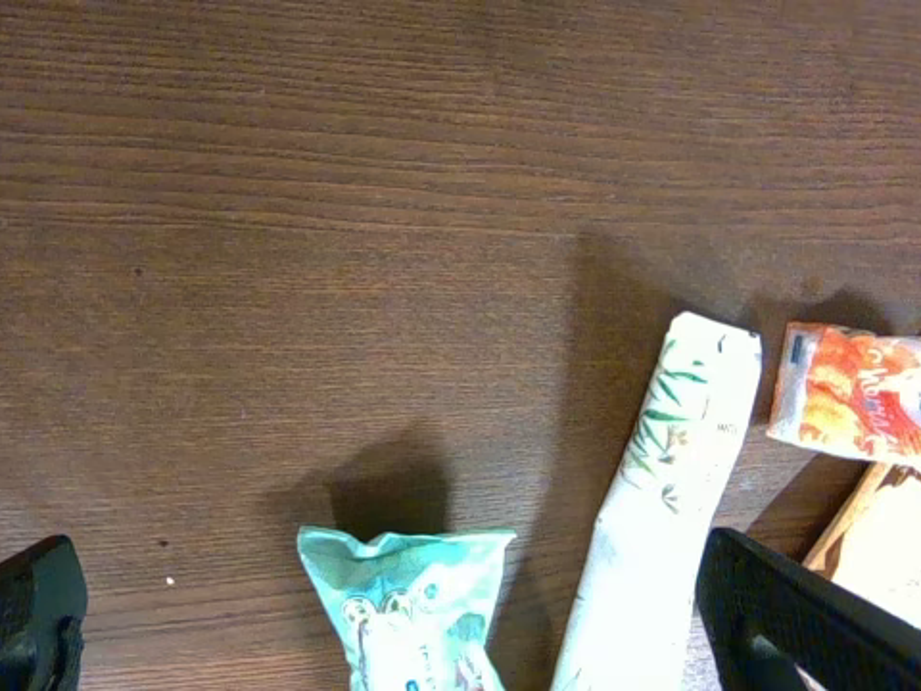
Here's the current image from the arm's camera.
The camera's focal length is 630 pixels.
what depth is the white Pantene tube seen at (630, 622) at
Roughly is fine.
Answer: approx. 25 cm
What left-right and up-down translation of the end effector aligns it with the white Pantene tube, leaving depth alone? Roughly is fine.
Answer: 10 cm right, 14 cm down
For alignment with the orange packet, is a rightward move of the end effector required?
Answer: yes
how much further does the gripper need to advance to be level with the orange packet
Roughly is fine.
Answer: approx. 15 cm
